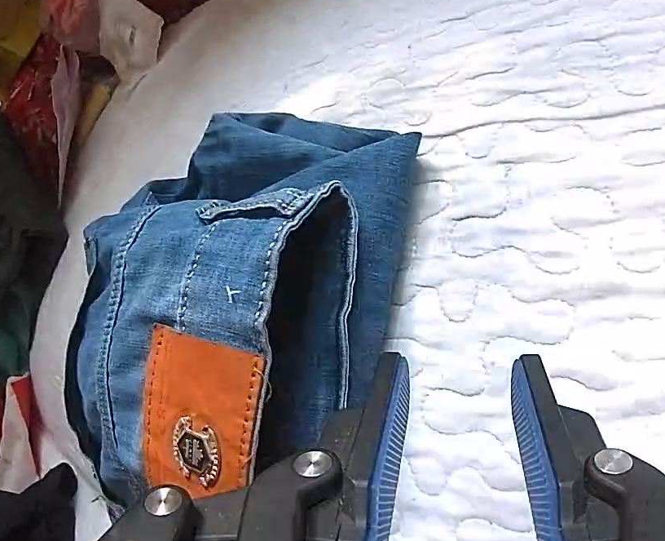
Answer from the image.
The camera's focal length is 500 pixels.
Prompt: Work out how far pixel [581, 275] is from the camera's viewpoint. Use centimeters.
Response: 14.5 cm.

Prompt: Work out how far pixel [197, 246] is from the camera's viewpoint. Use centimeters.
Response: 19.2 cm.

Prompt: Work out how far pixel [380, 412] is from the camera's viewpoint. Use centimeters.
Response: 9.5 cm.

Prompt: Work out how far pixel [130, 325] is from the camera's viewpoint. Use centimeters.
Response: 19.4 cm.

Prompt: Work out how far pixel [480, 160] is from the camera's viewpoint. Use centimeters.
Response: 18.4 cm.

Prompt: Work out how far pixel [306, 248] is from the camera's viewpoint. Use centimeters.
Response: 18.8 cm.

